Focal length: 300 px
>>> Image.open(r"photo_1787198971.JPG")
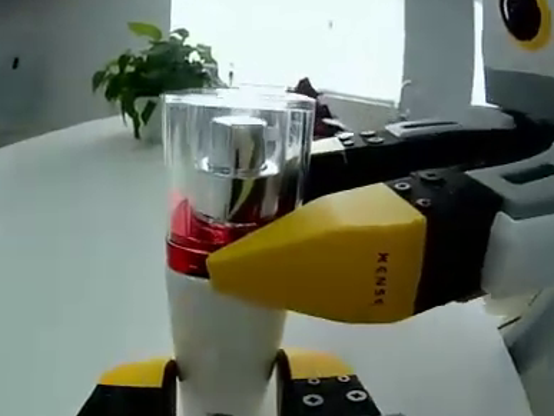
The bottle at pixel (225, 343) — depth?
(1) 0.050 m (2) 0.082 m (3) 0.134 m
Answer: (2) 0.082 m
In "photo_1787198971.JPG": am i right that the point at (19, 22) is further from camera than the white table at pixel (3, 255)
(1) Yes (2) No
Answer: (1) Yes
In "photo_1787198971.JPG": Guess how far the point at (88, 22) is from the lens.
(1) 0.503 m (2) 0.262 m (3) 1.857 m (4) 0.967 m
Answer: (3) 1.857 m
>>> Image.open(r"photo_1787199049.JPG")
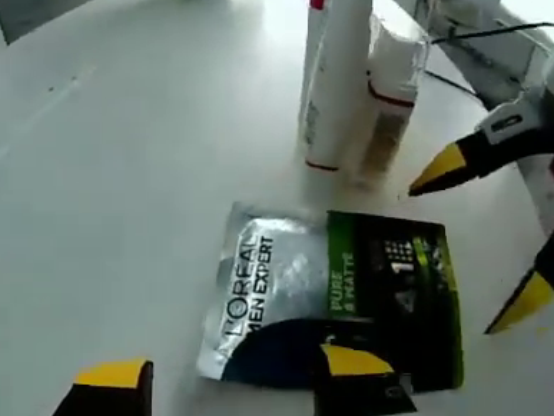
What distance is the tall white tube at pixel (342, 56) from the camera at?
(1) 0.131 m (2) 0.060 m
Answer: (1) 0.131 m
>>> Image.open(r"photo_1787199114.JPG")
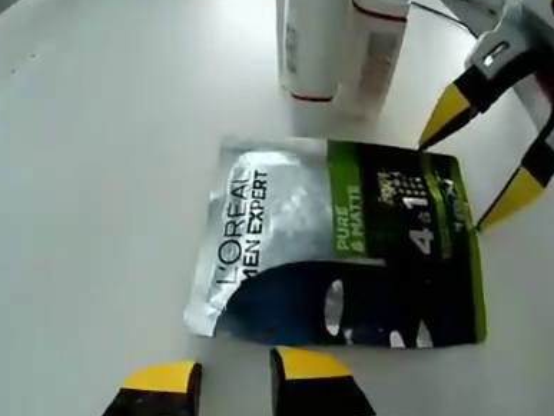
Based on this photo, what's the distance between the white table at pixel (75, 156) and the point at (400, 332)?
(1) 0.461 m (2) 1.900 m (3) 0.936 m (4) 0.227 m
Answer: (4) 0.227 m
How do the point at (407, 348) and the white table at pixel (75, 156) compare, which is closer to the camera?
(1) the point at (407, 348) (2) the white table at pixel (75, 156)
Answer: (1) the point at (407, 348)
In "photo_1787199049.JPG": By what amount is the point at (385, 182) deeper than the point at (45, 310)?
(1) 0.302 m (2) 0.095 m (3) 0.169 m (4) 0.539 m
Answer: (2) 0.095 m
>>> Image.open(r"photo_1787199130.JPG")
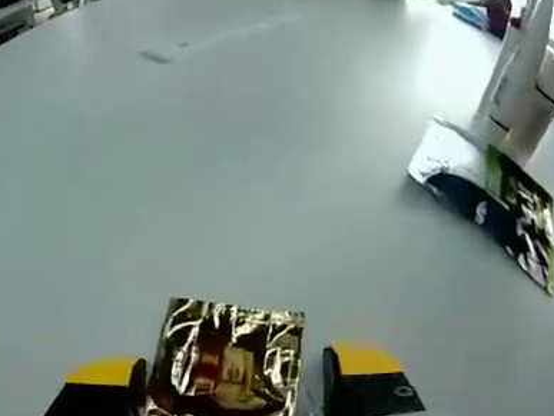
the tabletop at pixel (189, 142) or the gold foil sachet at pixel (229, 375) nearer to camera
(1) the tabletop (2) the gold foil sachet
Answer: (2) the gold foil sachet
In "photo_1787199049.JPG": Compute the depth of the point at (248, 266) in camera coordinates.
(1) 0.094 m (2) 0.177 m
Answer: (2) 0.177 m
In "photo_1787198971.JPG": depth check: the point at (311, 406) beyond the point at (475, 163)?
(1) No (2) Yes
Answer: (1) No
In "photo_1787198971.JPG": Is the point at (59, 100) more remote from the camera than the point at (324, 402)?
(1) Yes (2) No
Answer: (1) Yes
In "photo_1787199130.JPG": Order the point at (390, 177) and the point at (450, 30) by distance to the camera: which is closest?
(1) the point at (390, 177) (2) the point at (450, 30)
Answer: (1) the point at (390, 177)
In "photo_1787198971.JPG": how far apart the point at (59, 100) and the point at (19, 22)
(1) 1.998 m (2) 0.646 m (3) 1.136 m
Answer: (3) 1.136 m
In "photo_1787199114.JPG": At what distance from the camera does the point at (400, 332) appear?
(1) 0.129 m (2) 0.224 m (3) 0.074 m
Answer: (1) 0.129 m
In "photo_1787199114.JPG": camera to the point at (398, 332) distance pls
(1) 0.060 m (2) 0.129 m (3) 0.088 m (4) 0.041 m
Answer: (2) 0.129 m
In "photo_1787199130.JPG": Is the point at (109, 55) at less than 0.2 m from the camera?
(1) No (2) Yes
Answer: (1) No
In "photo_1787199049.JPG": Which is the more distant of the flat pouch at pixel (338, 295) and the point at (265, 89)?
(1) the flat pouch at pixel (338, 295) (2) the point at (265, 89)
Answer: (2) the point at (265, 89)
